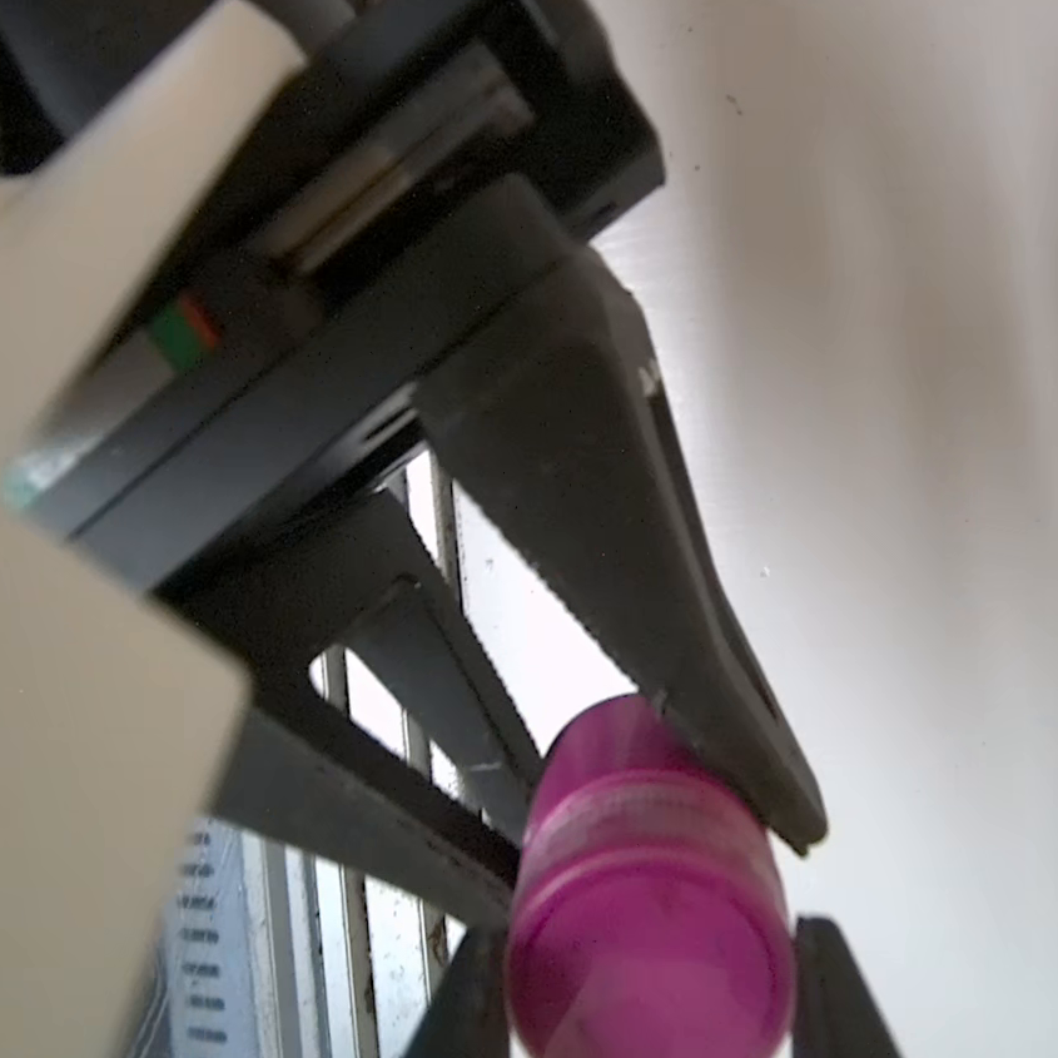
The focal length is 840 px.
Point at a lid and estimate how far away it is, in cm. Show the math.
Position in the image: (646, 997)
Edges: (512, 907), (788, 907)
Size in the image = 788 − 512 = 276 px
Real size ≈ 3.0 cm
Depth = focal length × real size / size in the image = 840 × 3.0 / 276 = 9.1 cm
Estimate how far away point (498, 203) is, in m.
0.082
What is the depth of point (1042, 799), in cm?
22.5
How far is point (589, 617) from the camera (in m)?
0.096
